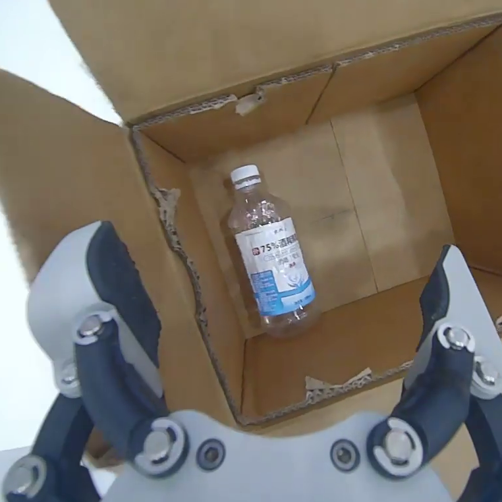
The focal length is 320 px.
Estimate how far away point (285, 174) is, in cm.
37.7
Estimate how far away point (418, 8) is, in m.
0.205
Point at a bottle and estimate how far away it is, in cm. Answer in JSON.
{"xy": [261, 226], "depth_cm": 31.8}
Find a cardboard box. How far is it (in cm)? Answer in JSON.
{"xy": [343, 40], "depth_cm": 20.9}
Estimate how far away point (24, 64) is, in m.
0.343
